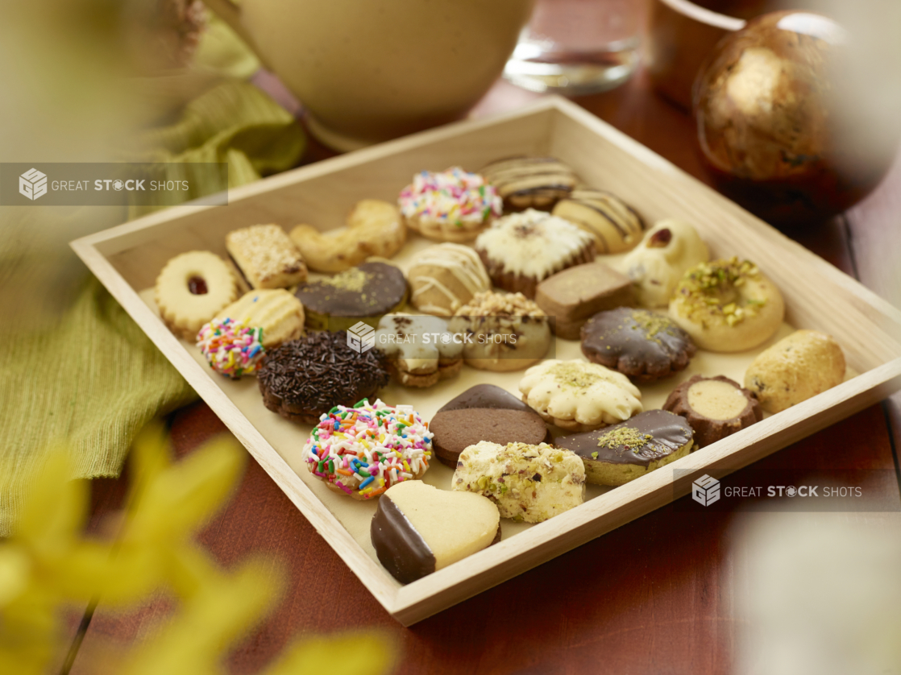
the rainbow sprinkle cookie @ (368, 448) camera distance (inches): 16.1
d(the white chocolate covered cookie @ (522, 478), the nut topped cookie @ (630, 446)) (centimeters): 4.1
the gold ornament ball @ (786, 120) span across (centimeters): 8.7
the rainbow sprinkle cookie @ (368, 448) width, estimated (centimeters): 4.4
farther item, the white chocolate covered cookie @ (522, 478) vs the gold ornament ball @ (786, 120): gold ornament ball
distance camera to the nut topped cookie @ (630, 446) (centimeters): 40.9
